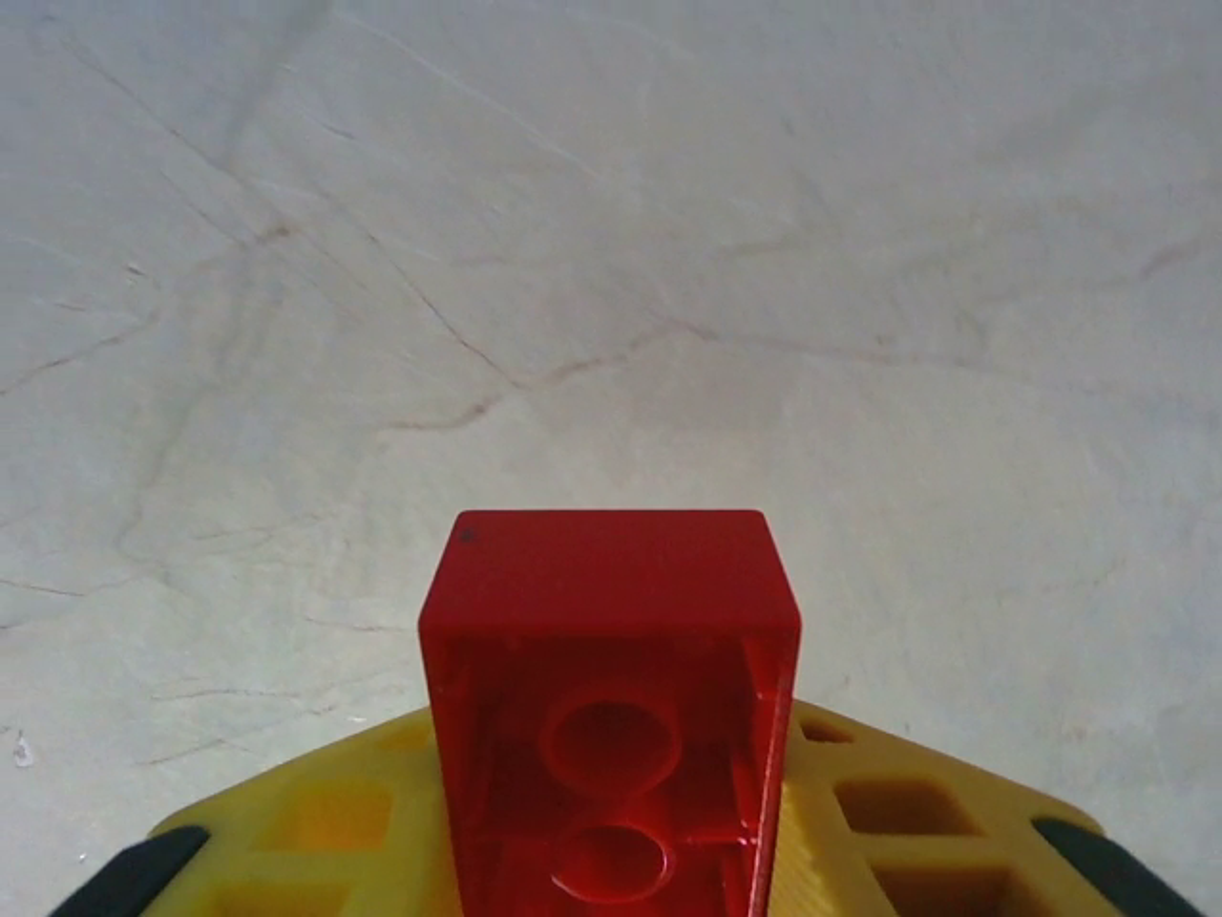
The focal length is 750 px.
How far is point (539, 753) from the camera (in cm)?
7.3
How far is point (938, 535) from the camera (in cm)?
16.3
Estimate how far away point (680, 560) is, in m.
0.072
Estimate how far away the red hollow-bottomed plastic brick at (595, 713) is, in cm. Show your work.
Actual span ≈ 3.2 cm
Edge pixels: (434, 713), (787, 713)
Span in pixels = 787 - 434 = 353 px
Depth = focal length × actual span / span in pixels = 750 × 3.2 / 353 = 6.8 cm
